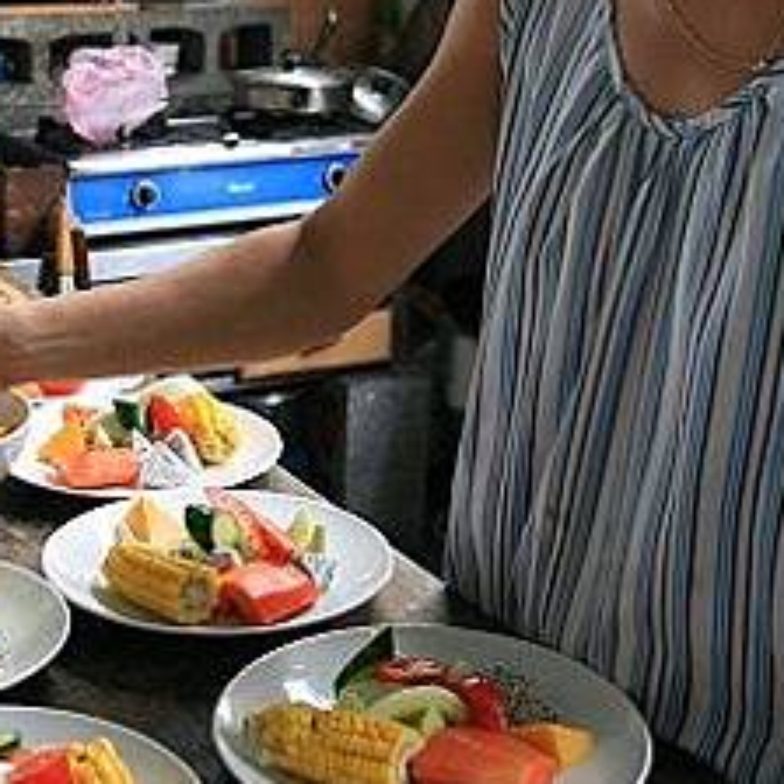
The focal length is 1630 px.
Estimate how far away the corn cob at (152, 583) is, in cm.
110.5
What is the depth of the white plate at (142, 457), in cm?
141.6
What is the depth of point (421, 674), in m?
1.032
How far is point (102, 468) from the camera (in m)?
1.366
